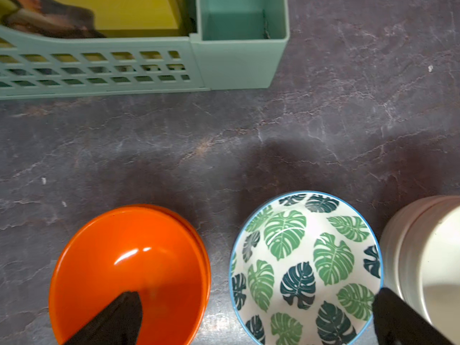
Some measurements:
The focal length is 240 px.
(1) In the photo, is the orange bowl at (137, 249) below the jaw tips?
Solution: No.
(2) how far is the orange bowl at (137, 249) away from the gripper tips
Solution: About 15.6 cm.
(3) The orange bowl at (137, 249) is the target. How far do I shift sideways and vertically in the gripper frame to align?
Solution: Left: 10.3 cm, down: 6.9 cm.
